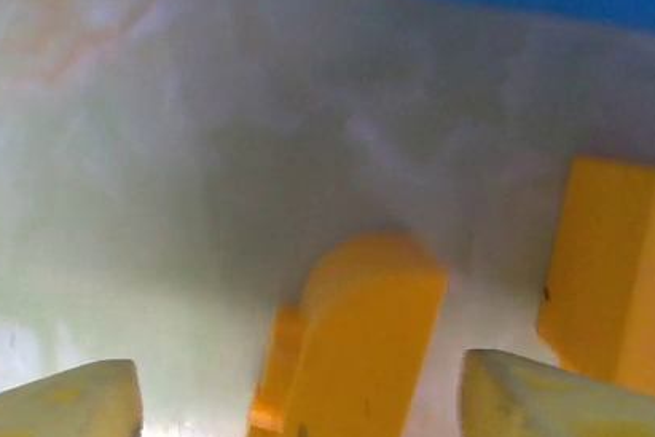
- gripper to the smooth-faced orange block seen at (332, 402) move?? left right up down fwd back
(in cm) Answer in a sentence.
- Shift 0.5 cm to the right, 0.7 cm down and 0.3 cm forward.
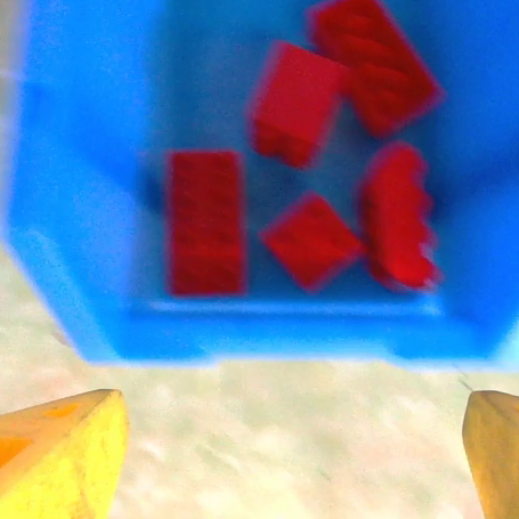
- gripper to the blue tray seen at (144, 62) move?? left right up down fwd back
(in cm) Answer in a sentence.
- Shift 7.0 cm to the left, 4.6 cm up and 14.6 cm forward.
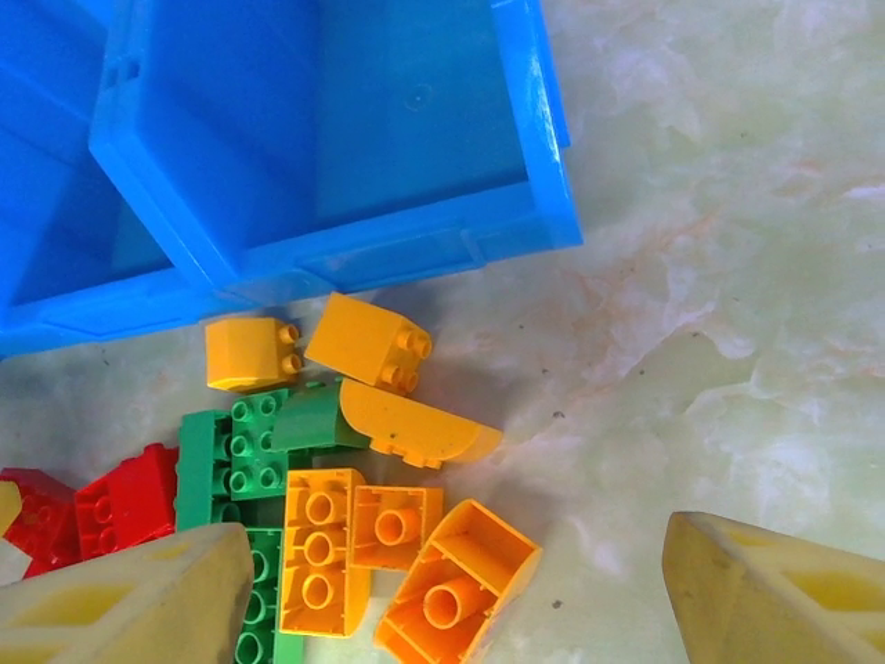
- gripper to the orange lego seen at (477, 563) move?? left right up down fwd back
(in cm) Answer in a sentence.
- Shift 0.9 cm to the right, 8.0 cm down and 6.8 cm forward.
